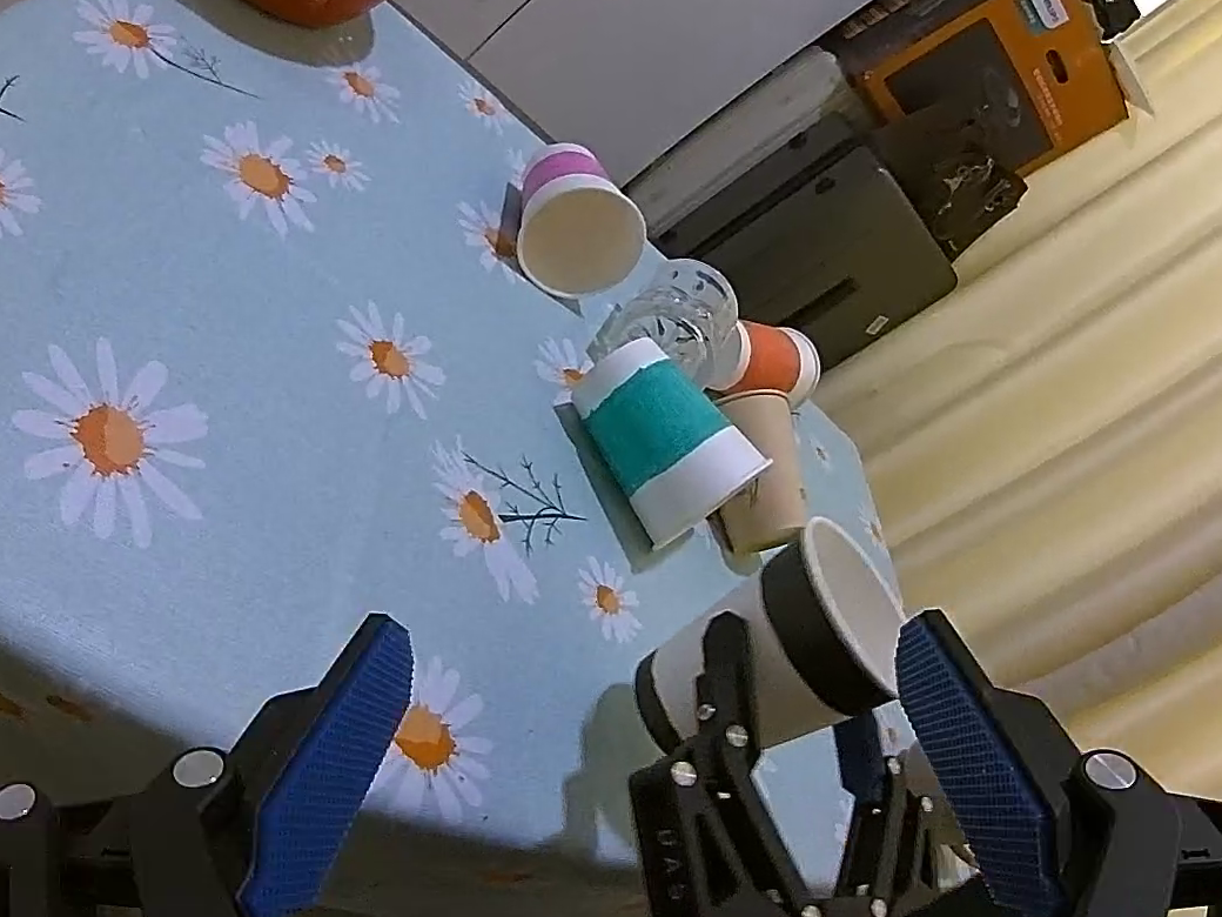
Input: As seen in the photo, which lies farther from the camera: the teal-banded cup located at [671, 449] or the pink-based cup located at [581, 232]?
Output: the pink-based cup
Input: How wide is the teal-banded cup located at [671, 449] where the fingers would close on it?
Output: 6.0 cm
Input: How much does the teal-banded cup located at [671, 449] measure along its longest side?
Output: 9.2 cm
